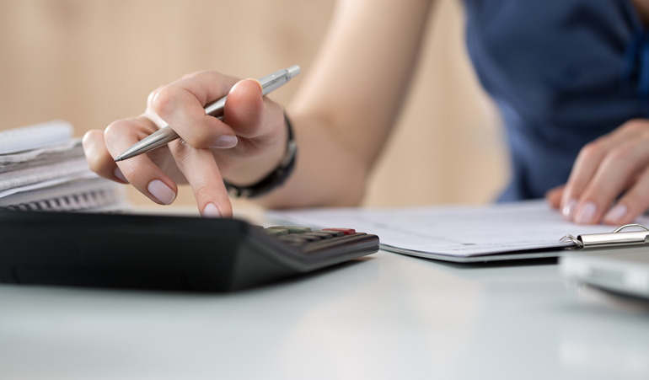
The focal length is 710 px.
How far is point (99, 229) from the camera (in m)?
0.323
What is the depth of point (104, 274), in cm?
34.7
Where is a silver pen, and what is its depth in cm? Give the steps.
Pixel: (209, 110)
Opposite edges: (115, 161), (298, 68)
Size in pixels = sqrt((298 - 115)^2 + (161 - 68)^2) = 205 px
True size: about 13.0 cm
Distance from the camera = focal length * true size / size in pixels = 710 * 13.0 / 205 = 45.0 cm
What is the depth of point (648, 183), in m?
0.565
